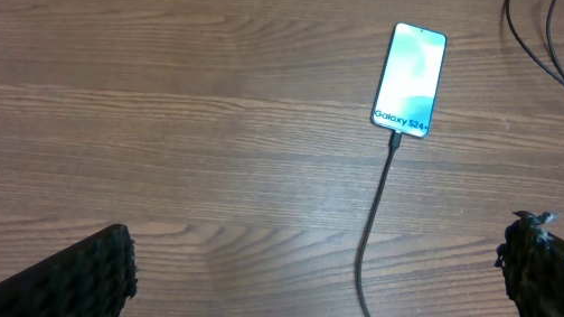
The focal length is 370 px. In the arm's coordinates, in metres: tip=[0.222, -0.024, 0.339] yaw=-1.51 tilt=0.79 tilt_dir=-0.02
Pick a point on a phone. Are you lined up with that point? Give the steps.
Phone: at (403, 109)
Going straight down, the gripper lands at: (284, 242)
Offset right in the image: about 0.151 m
Offset up in the image: about 0.165 m
Image right, in the arm's axes = (cos(yaw), sin(yaw)) = (cos(-1.51), sin(-1.51)) = (0.061, -0.998)
Image up, in the arm's axes = (-sin(yaw), cos(yaw)) = (0.998, 0.061)
Move = offset right * image right + offset up * image up = 0.151 * (0.061, -0.998) + 0.165 * (0.998, 0.061) = (0.174, -0.141) m
Goal = tip + move = (0.222, -0.024) + (0.174, -0.141) = (0.396, -0.165) m
Distance to move = sqrt(0.174^2 + (-0.141)^2) = 0.224 m
Lined up (within 0.02 m)? 0.224 >= 0.02, so no
